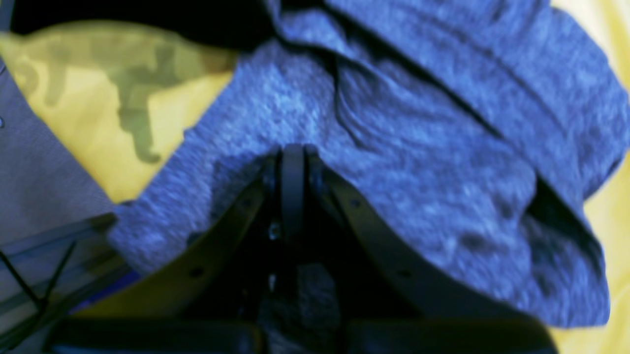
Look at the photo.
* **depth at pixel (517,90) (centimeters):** 11.9
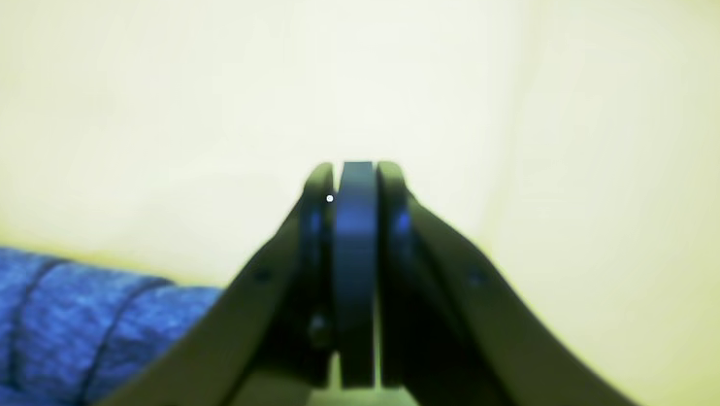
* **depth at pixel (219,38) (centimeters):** 14.4
